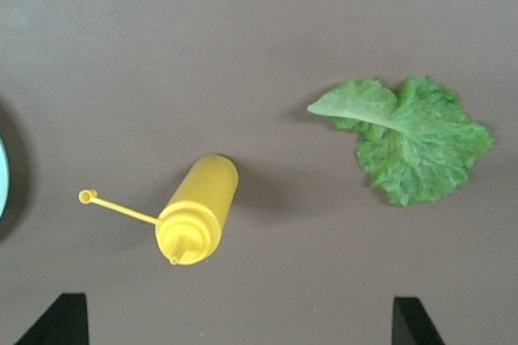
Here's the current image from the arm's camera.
- three-part gripper move to the leaf at (x=419, y=145) (inches): right by 5.6; up by 0.0; forward by 12.3
- lateral correction for the yellow bottle at (x=190, y=223): left
- end effector approach offset of the yellow bottle at (x=190, y=223) (inches): 7.8
